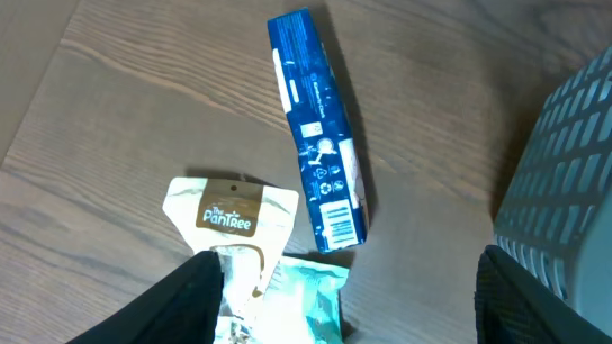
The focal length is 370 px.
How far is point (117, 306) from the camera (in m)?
0.463
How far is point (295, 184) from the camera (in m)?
0.461
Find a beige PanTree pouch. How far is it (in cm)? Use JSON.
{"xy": [231, 216], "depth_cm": 42.3}
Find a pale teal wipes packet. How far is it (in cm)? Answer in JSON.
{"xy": [298, 319], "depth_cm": 39.4}
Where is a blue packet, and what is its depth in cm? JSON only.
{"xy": [313, 107], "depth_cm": 40.2}
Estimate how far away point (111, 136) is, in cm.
49.8
